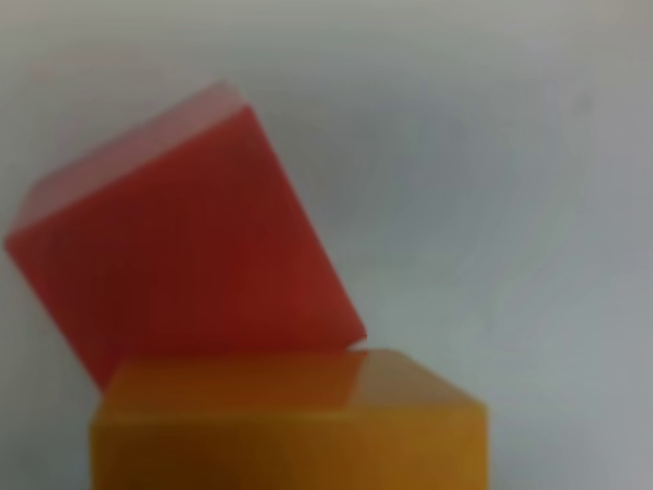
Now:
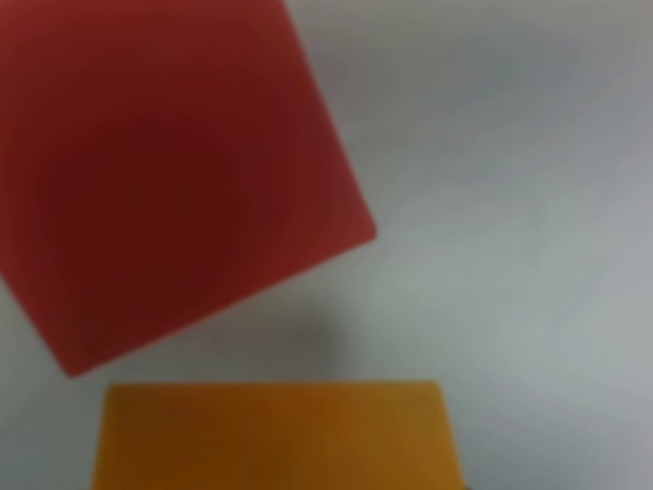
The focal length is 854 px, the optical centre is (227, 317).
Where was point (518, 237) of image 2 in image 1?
[482, 318]
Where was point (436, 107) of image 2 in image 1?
[406, 222]
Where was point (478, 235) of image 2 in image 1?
[450, 319]
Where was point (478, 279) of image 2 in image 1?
[453, 354]
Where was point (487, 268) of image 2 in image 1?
[459, 345]
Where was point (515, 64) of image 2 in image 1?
[465, 187]
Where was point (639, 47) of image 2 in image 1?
[561, 168]
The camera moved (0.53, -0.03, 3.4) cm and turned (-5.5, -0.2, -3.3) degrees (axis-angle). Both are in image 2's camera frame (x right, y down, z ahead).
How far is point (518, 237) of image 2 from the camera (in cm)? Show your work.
Same point in image 1: (482, 318)
Lens distortion: small
With the camera's turn undone = (482, 318) rotated by (5.5, 0.2, 3.3) degrees = (488, 251)
Shift in x = 488 − 518 = -30 px
Pixels from centre = 488 − 227 = 261 px
Depth = (focal length × move right − pixels from centre × move ahead) ÷ shift = (854 × 0.53 − 261 × 3.4) ÷ (-30) = (452.62 − 887.4) ÷ (-30) = -434.78 ÷ (-30) = 14.5 cm
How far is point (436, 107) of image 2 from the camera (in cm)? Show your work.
Same point in image 1: (406, 222)
Lens distortion: small
With the camera's turn undone = (406, 222) rotated by (5.5, 0.2, 3.3) degrees = (419, 149)
Shift in y = 149 − 107 = 42 px
Pixels from centre = 149 − 317 = -168 px
Depth = (focal length × move down − pixels from centre × move ahead) ÷ shift = (854 × (-0.03) − (-168) × 3.4) ÷ 42 = (-25.62 − (-571.2)) ÷ 42 = 545.58 ÷ 42 = 13.0 cm
